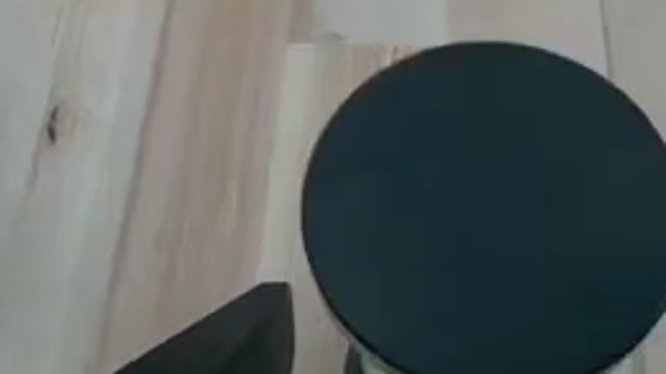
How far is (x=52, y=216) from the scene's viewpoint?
21.3 cm

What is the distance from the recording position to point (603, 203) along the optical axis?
0.10 meters

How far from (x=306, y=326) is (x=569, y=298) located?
0.11 meters

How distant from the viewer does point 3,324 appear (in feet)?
0.66

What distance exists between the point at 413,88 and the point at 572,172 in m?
0.02

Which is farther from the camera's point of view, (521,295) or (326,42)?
(326,42)

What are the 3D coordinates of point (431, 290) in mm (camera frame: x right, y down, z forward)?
(11, 12, 94)

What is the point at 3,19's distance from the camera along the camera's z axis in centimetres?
24.1

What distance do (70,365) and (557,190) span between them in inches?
5.37

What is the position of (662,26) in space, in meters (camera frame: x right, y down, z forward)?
(0.093, -0.045, 0.223)

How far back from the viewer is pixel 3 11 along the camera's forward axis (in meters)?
0.24

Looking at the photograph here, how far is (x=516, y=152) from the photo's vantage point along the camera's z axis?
100 millimetres

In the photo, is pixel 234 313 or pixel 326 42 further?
pixel 326 42

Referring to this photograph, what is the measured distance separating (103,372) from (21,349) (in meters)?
0.02

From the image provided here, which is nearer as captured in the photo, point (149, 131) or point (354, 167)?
point (354, 167)

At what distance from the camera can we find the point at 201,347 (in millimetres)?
85

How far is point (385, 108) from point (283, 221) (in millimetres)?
106

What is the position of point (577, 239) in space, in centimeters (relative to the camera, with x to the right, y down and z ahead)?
(2.9, 0.6, 9.5)

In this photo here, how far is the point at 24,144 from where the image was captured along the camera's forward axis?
0.731 ft

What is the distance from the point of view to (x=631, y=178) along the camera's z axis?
3.85 inches
